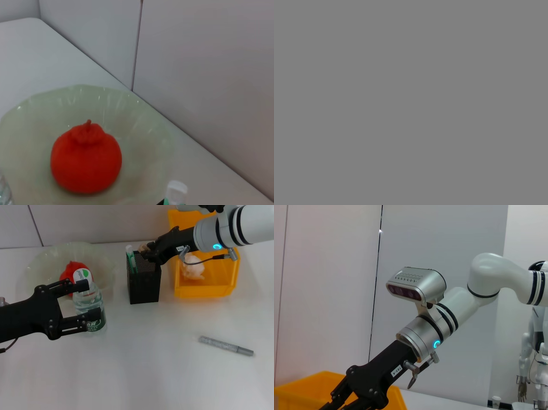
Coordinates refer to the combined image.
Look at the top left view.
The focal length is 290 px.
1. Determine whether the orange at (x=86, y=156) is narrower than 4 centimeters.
no
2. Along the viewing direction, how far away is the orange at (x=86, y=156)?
approximately 328 millimeters
